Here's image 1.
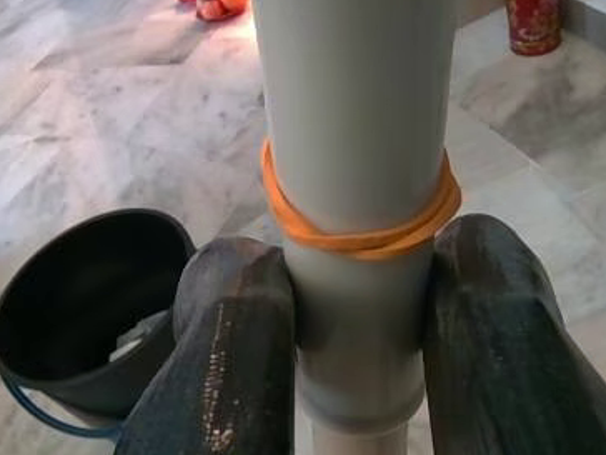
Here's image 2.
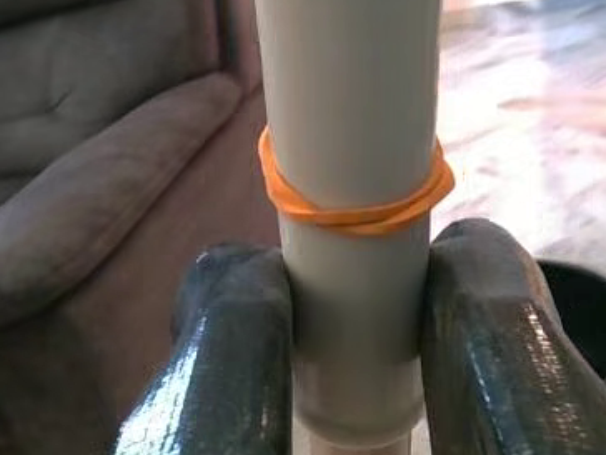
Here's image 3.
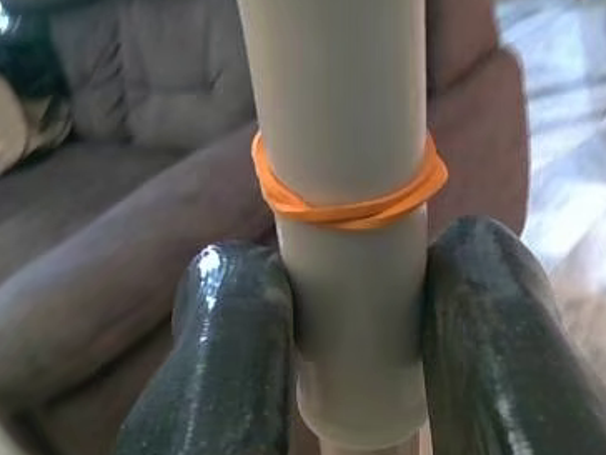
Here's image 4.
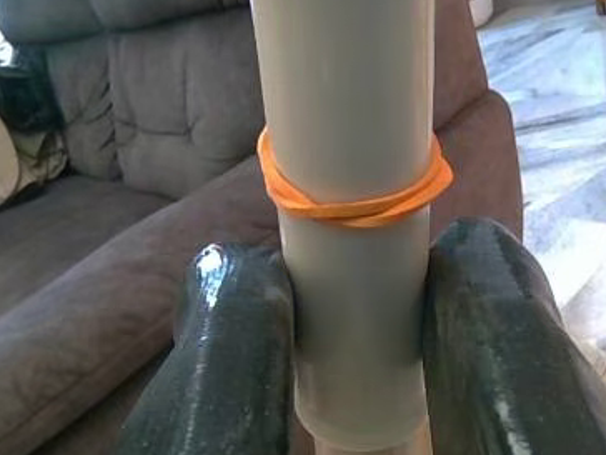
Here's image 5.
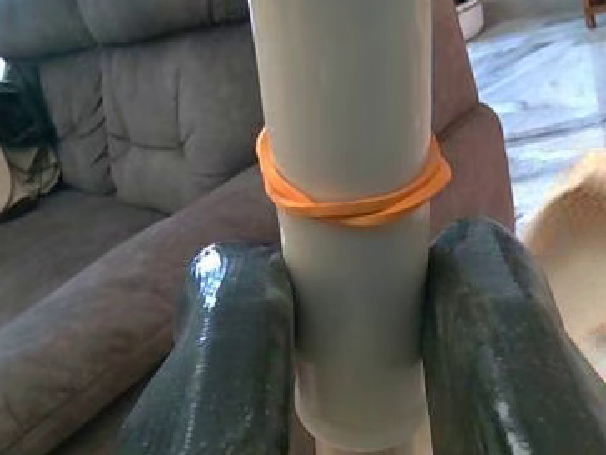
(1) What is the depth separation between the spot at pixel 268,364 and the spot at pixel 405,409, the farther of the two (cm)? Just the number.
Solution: 2.8
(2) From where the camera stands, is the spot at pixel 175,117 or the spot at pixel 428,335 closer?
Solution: spot at pixel 428,335
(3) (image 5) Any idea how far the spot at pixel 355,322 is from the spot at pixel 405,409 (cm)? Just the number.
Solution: 2.2
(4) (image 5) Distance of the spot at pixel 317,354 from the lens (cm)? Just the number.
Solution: 9.6
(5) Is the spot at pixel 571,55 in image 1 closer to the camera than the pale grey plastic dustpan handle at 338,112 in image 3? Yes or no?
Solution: no
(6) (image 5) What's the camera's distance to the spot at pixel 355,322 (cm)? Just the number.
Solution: 9.0
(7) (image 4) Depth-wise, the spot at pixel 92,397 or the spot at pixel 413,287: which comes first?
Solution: spot at pixel 413,287
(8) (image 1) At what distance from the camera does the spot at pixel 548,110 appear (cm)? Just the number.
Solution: 124.0
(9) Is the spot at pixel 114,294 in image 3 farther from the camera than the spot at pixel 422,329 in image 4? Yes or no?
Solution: yes
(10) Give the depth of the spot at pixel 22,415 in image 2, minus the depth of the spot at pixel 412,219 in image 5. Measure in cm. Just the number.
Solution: 87.5
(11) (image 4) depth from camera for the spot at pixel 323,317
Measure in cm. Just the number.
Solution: 9.2
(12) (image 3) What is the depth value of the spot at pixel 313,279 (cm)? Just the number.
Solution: 8.8
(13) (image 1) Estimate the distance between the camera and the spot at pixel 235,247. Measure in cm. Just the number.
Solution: 9.3
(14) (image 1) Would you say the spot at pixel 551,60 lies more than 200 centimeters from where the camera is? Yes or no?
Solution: no
